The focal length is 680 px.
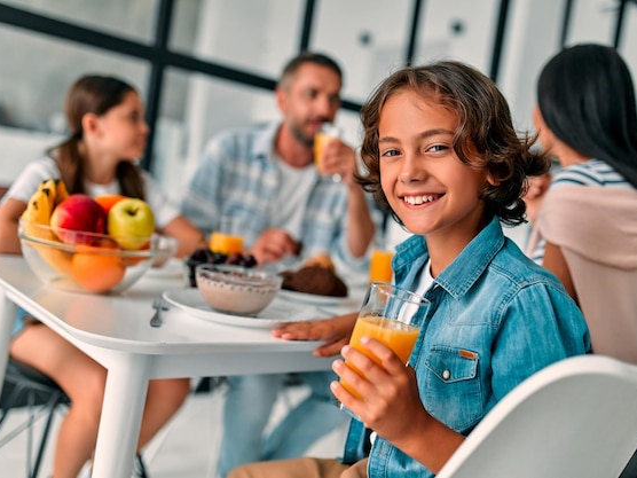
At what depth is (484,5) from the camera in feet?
18.8

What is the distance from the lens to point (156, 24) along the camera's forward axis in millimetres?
2841

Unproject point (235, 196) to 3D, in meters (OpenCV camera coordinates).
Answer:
(-0.33, -0.17, 2.70)

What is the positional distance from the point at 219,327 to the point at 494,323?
511 mm

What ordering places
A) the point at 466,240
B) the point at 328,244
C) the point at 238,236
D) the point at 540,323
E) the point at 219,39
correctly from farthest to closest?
1. the point at 219,39
2. the point at 328,244
3. the point at 238,236
4. the point at 466,240
5. the point at 540,323

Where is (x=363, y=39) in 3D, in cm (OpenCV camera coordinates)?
(45, -198, 680)

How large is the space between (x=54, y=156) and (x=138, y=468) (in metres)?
0.97

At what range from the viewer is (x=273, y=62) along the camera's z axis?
6899 mm

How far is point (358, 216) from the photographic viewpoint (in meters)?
2.44

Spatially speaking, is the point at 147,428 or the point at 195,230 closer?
the point at 147,428

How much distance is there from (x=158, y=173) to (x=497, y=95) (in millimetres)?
4650

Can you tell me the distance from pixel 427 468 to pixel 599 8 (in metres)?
5.68

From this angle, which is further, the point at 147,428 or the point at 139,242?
the point at 147,428

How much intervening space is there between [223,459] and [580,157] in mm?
1337

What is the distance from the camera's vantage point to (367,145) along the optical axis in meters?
1.32

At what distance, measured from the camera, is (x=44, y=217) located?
140cm

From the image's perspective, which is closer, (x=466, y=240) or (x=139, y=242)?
(x=466, y=240)

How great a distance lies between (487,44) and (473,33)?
246 mm

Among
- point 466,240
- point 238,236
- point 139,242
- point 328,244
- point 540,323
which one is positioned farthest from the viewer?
point 328,244

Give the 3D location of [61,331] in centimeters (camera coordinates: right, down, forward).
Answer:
(-44, 16, 119)

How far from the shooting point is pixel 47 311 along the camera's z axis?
1170 millimetres

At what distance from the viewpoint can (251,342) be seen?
1.16m

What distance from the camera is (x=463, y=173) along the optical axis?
3.53ft
